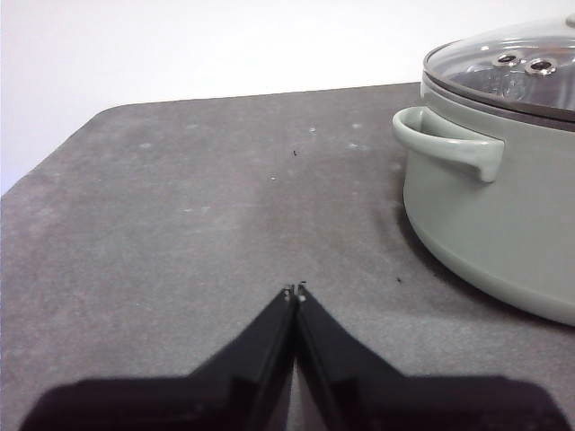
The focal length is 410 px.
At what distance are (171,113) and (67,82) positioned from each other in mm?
204

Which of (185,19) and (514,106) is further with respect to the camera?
(185,19)

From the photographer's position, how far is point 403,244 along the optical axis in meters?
0.35

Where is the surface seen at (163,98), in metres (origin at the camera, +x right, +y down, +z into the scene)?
(-0.241, -0.218, 0.756)

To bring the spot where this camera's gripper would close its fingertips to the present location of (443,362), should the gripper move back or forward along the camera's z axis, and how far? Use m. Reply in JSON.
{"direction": "forward", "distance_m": 0.113}

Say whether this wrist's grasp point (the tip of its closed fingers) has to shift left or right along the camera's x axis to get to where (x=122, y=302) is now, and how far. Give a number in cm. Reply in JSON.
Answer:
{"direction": "left", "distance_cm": 13.1}

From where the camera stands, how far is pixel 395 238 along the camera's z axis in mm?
357

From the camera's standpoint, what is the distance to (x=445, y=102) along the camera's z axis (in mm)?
254

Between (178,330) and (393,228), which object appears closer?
(178,330)

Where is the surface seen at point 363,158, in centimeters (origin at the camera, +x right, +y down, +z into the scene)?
(8.5, -7.1, 50.1)

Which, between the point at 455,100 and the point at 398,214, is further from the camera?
the point at 398,214

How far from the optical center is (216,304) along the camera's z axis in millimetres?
304

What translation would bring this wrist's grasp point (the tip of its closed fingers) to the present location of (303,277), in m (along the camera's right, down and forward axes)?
(0.007, 0.022, 0.190)

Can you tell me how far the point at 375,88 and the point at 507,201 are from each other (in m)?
0.56

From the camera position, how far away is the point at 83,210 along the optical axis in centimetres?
43.8

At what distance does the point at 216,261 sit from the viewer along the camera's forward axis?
1.144 feet

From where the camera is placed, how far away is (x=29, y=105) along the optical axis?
74.5 centimetres

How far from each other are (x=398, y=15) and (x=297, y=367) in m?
0.73

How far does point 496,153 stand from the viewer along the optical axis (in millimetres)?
220

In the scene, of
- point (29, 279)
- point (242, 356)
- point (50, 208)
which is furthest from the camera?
point (50, 208)

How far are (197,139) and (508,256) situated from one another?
46.1 centimetres

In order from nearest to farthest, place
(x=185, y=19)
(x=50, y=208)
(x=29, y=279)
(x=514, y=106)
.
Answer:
(x=514, y=106) → (x=29, y=279) → (x=50, y=208) → (x=185, y=19)

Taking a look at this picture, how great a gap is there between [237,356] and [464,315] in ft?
0.76

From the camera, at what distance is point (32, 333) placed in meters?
0.29

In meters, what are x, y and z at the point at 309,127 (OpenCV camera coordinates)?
(0.023, -0.132, 0.605)

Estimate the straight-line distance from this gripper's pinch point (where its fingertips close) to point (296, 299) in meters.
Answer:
0.01

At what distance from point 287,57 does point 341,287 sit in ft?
1.79
